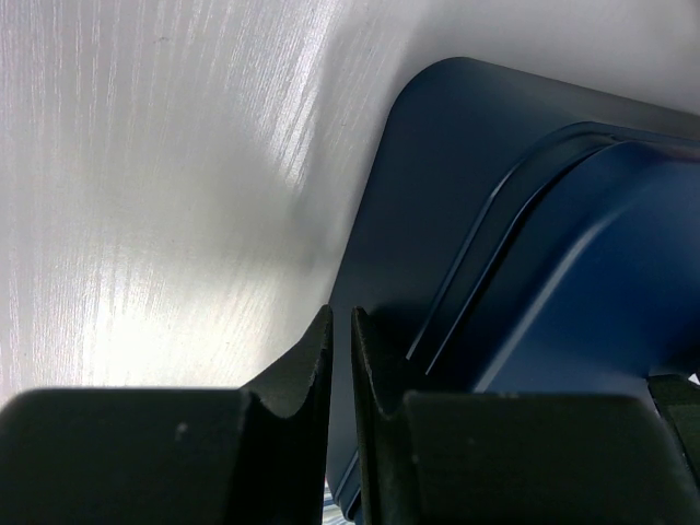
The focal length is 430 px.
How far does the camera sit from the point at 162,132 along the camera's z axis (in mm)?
112

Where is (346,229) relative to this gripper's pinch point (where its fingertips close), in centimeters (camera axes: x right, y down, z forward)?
(0.2, -3.1, 0.7)

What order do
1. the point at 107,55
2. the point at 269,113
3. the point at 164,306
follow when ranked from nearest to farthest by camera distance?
the point at 107,55, the point at 269,113, the point at 164,306

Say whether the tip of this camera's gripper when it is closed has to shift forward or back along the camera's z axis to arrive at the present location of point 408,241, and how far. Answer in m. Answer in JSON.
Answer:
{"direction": "back", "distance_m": 0.023}

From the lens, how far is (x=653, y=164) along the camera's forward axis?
0.094 meters

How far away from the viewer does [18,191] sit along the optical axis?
0.351ft

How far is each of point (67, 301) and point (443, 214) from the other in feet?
0.381

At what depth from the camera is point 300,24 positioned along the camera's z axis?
0.108 m

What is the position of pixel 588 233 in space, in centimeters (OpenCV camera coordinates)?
(5.2, -0.7, 9.3)

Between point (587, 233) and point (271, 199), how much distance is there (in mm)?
89

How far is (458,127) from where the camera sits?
0.111 m

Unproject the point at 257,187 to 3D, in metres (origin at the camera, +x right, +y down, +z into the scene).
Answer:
(-0.029, -0.024, 0.132)

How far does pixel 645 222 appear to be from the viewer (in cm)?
10.1

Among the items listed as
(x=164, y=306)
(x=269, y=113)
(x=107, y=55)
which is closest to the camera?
(x=107, y=55)

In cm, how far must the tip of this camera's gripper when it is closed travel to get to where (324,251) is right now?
2.6

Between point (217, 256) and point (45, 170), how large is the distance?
0.053 metres

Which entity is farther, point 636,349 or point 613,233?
point 636,349

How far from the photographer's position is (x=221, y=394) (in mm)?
34

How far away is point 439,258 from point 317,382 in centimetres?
4.8

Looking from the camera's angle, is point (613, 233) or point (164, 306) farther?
point (164, 306)

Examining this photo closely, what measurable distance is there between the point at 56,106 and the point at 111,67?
0.016 meters

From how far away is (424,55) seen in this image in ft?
0.411

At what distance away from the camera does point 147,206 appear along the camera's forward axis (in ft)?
0.401

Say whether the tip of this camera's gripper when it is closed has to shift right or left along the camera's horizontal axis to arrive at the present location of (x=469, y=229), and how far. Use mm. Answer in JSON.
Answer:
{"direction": "right", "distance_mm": 33}

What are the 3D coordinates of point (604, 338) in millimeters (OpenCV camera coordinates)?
(77, 22, 129)

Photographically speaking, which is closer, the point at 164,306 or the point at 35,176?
the point at 35,176

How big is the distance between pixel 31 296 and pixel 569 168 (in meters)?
0.150
